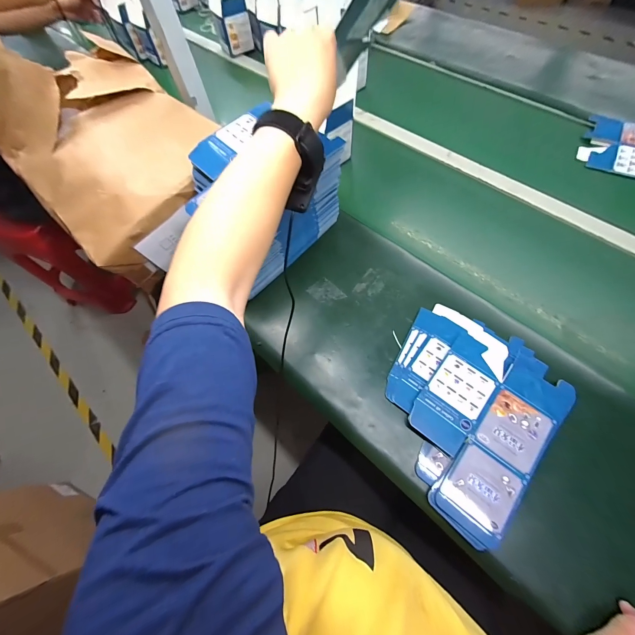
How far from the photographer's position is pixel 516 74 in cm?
71.5

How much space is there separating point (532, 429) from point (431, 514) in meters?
0.173

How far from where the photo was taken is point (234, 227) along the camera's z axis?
236 millimetres

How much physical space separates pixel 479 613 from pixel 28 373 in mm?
2386

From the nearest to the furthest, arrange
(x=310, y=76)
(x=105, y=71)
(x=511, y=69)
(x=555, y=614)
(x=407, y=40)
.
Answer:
1. (x=310, y=76)
2. (x=555, y=614)
3. (x=105, y=71)
4. (x=511, y=69)
5. (x=407, y=40)

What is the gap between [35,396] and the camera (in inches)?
69.90

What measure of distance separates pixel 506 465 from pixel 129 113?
870 mm

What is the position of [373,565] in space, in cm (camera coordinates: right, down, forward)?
(4.3, 19.3, 22.5)

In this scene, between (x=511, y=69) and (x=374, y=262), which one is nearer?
(x=374, y=262)

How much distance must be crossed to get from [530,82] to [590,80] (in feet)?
0.477

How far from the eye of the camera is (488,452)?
1.231ft

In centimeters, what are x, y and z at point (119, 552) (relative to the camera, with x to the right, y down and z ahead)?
(-8.9, 10.5, 12.9)

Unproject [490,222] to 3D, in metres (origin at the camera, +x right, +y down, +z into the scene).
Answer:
(0.405, -0.223, 0.676)

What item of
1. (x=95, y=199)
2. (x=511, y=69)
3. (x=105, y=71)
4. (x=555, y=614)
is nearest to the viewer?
(x=555, y=614)

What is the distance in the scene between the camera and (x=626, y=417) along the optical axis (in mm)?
409

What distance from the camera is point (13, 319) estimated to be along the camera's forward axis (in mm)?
1647

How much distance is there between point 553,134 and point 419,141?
0.278m

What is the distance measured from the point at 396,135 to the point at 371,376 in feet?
1.844

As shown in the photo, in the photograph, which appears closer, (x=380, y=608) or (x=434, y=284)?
(x=380, y=608)

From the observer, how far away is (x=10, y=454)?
64.37 inches

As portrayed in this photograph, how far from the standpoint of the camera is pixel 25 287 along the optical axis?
1.327 metres

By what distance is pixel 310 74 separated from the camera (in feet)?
0.909

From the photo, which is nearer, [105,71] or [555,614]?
[555,614]
